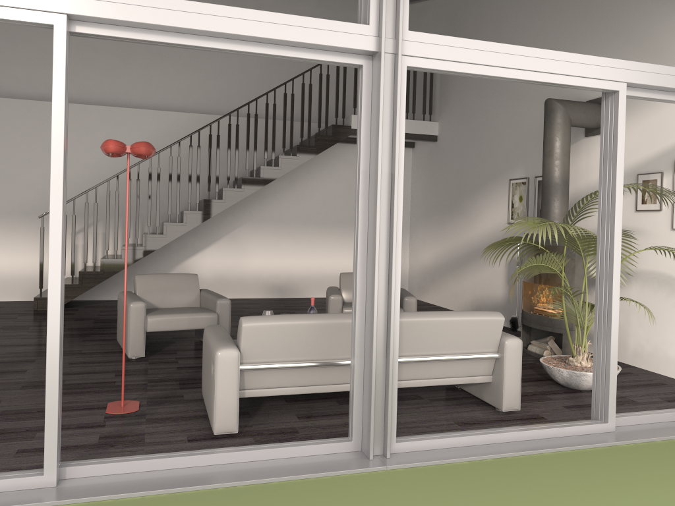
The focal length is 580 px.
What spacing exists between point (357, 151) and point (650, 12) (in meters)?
3.95

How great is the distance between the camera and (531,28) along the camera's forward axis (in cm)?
725

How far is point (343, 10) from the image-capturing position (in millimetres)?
11176

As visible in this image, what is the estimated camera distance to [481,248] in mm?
8249

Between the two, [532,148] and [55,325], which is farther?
[532,148]

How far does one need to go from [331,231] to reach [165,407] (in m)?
6.37

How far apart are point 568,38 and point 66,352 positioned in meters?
6.24

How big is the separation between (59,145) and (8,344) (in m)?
3.94

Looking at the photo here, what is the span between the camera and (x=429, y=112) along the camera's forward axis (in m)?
9.59

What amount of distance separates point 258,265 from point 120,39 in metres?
7.06

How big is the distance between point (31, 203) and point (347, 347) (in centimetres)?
693

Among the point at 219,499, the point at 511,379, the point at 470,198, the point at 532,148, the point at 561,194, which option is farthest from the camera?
the point at 470,198

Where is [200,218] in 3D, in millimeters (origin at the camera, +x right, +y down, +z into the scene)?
(-2002, -175, 8508)

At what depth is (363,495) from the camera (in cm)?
277

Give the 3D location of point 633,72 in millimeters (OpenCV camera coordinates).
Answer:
(1854, -993, 3662)

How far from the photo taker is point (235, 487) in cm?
281

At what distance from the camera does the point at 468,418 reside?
392 centimetres

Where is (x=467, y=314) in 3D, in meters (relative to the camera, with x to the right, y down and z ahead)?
(0.87, 0.57, 3.92)

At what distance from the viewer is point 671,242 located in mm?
5222

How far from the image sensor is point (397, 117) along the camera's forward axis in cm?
315

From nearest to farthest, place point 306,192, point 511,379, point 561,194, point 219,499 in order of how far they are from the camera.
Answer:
1. point 219,499
2. point 511,379
3. point 561,194
4. point 306,192

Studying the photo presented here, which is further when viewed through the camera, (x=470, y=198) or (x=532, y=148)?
(x=470, y=198)
